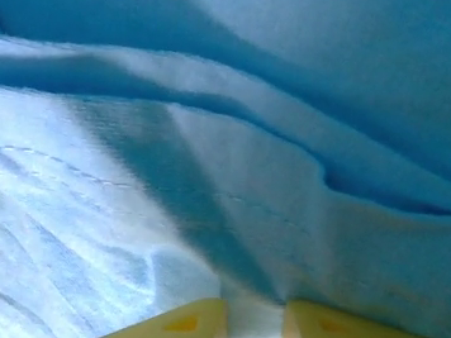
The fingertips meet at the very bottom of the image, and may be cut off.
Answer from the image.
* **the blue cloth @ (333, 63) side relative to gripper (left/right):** Right
